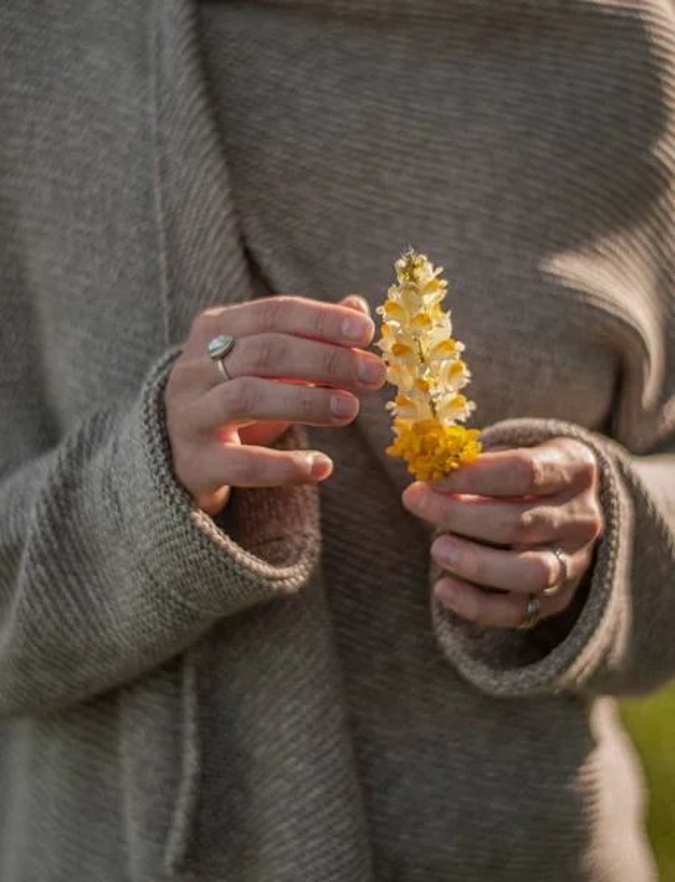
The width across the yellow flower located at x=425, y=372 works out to 0.031 m.
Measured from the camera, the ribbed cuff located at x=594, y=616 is 0.593 m away.
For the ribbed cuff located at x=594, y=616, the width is 0.116 m.
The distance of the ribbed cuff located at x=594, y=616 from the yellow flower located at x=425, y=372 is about 0.137 m.
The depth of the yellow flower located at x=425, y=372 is 0.536 m.
